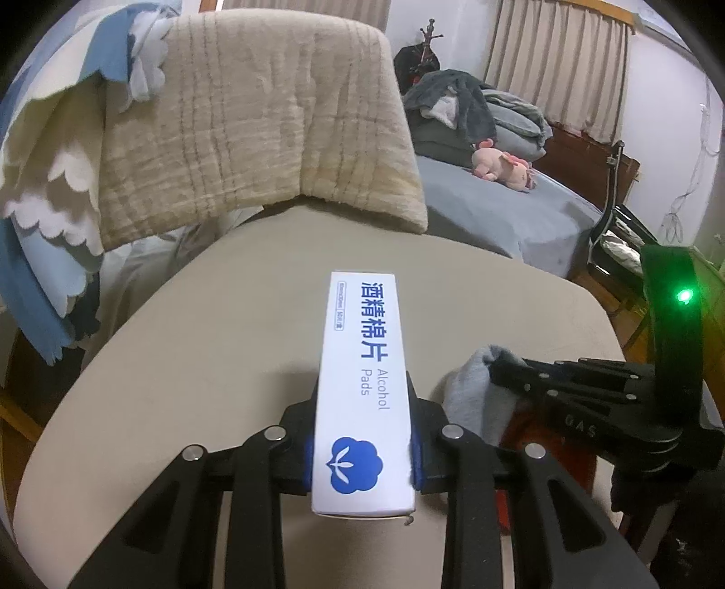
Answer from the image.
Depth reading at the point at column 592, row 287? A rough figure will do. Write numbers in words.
One thousand four hundred sixty-five millimetres.
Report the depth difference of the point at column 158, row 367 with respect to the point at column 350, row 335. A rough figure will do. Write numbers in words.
Sixty-seven millimetres.
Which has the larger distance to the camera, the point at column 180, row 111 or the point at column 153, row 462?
The point at column 180, row 111.
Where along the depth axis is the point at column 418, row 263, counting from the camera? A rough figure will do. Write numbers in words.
Three hundred seventeen millimetres.
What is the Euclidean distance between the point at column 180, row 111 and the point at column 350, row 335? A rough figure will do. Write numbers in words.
Two hundred ninety-two millimetres.
